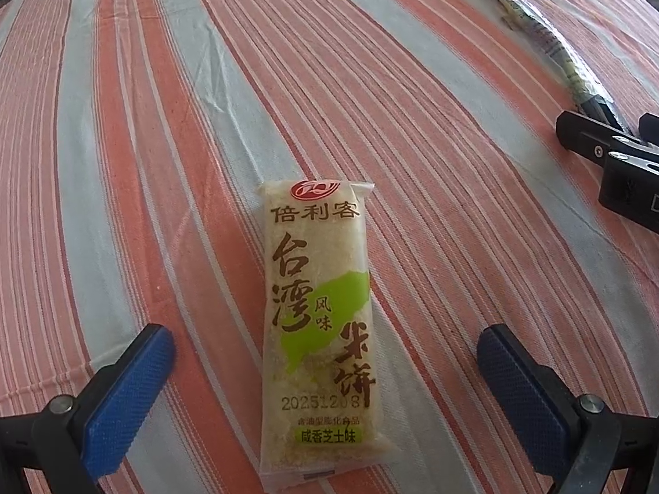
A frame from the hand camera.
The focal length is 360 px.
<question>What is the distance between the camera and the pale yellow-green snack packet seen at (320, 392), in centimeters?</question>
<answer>9.2cm.</answer>
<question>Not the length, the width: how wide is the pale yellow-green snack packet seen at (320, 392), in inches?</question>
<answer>1.2in.</answer>
